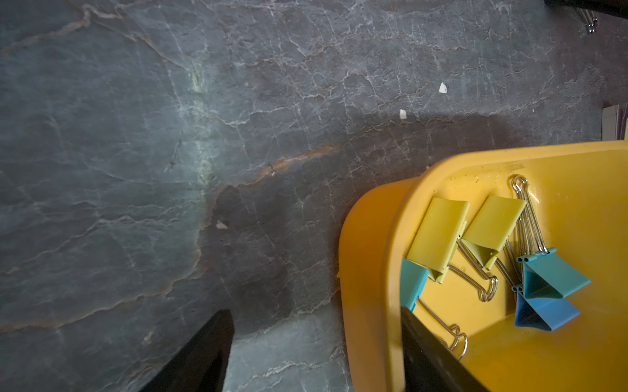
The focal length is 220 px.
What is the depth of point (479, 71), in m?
0.20
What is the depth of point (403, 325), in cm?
8.2
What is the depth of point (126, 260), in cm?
10.5
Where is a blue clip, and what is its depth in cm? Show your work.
Location: (552, 279)
Endpoints: (547, 253), (559, 298)
Apparent size = √((559 - 547)² + (298 - 253)²) = 47 px
Real size ≈ 3.6 cm
Distance from the camera = focal length · real size / apparent size = 220 · 3.6 / 47 = 16.9 cm
